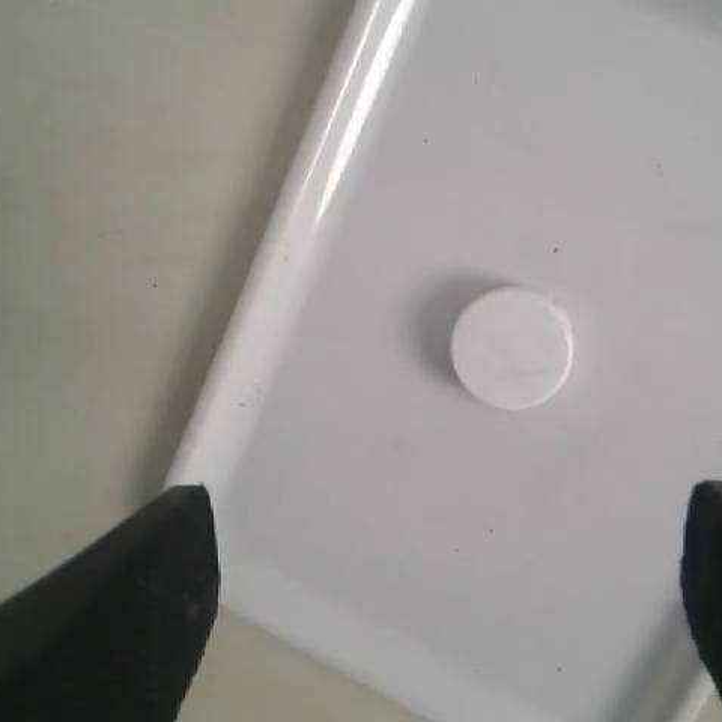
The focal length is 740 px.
(1) What is the full left/right, up/down, forward/back move of the jaws toward the white tray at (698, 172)?
Solution: I'd say 81 millimetres to the right, 39 millimetres up and 137 millimetres forward.
